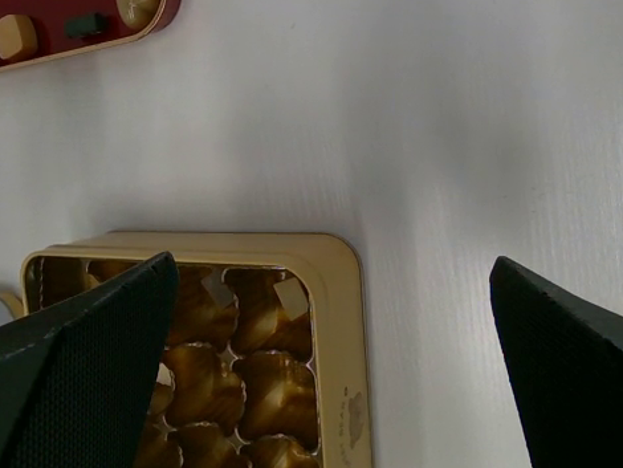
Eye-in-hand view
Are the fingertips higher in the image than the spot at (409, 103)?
No.
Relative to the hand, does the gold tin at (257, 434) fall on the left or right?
Left.
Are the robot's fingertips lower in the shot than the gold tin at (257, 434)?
No.
